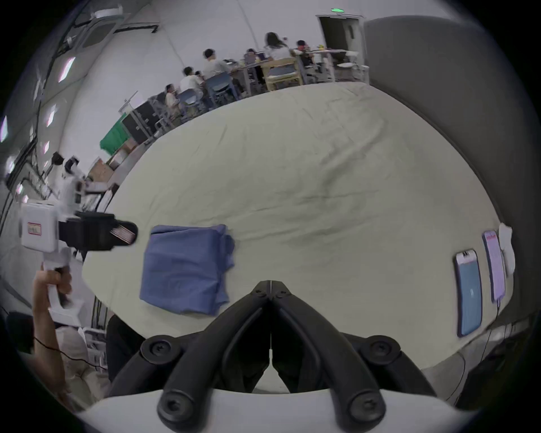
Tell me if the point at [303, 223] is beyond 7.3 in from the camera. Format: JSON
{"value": true}
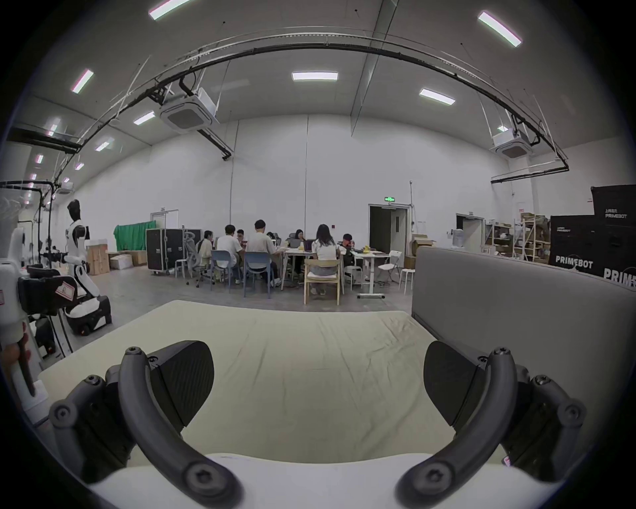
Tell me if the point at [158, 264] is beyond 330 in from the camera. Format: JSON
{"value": false}
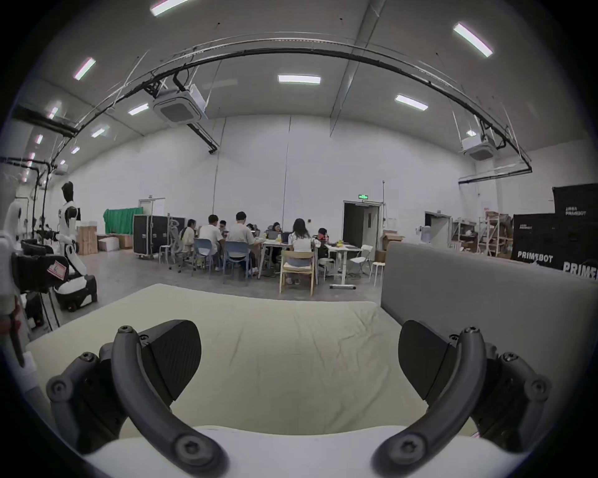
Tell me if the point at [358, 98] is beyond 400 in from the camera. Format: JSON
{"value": false}
